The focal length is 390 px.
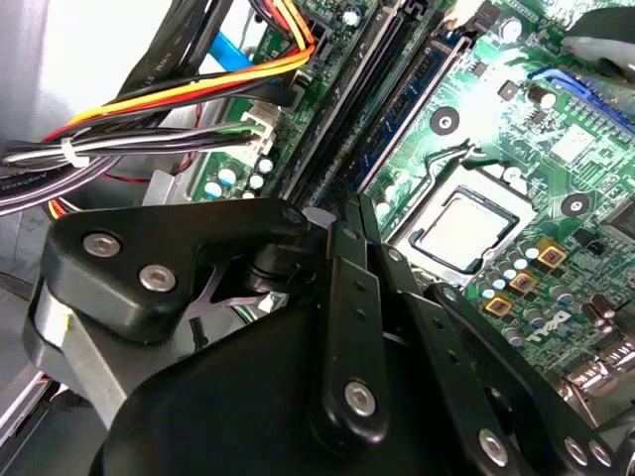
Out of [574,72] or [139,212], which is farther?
[574,72]

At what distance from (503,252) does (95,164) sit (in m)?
0.18

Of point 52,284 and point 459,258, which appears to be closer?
point 52,284

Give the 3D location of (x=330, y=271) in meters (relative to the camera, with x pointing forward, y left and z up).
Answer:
(0.098, -0.004, -0.009)

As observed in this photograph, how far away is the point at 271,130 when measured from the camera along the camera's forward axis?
148 millimetres

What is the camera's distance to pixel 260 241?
107 millimetres

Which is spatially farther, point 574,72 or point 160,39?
point 574,72

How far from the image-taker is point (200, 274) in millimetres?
97

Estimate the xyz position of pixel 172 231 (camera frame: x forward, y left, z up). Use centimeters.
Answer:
(8.8, 3.2, 0.1)

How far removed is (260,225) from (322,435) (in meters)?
0.06

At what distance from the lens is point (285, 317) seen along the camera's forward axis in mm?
85

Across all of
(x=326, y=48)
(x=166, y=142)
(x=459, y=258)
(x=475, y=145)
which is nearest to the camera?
(x=166, y=142)

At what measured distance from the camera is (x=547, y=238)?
0.19 m

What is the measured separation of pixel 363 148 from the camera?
169mm

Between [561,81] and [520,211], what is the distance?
0.06 meters

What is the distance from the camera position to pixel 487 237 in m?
0.18

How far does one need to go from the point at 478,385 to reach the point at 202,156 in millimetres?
152

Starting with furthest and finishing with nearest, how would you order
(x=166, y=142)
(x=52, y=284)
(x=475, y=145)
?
(x=475, y=145) → (x=166, y=142) → (x=52, y=284)

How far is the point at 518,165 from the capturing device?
0.561ft

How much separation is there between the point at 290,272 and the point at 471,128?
104mm

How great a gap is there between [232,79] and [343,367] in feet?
0.29

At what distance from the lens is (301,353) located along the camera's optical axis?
0.08 m

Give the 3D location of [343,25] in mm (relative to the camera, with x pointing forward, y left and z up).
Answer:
(142, -10, 76)
